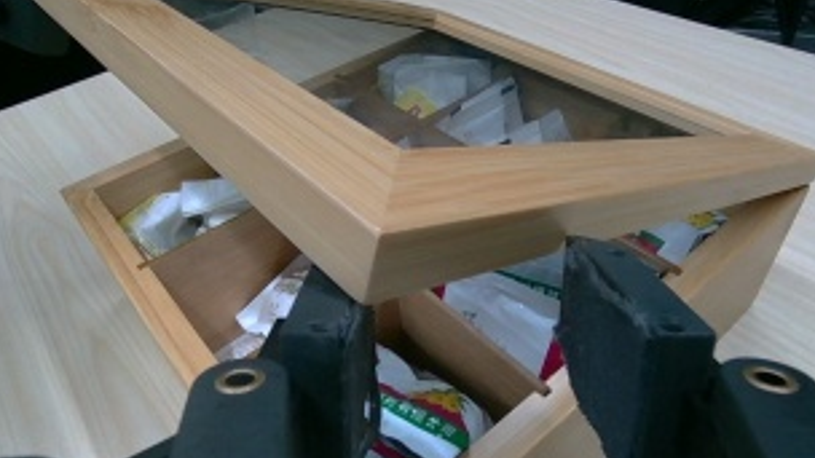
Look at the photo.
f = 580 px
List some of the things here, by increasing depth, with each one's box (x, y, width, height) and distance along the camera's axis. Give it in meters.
- tea bag packet: [442, 271, 118, 104], 0.199 m
- tea bag packet: [493, 249, 73, 51], 0.200 m
- tea bag packet: [633, 212, 94, 53], 0.217 m
- tea bag packet: [214, 254, 97, 108], 0.251 m
- tea bag packet: [180, 177, 72, 56], 0.269 m
- tea bag packet: [118, 193, 80, 67], 0.274 m

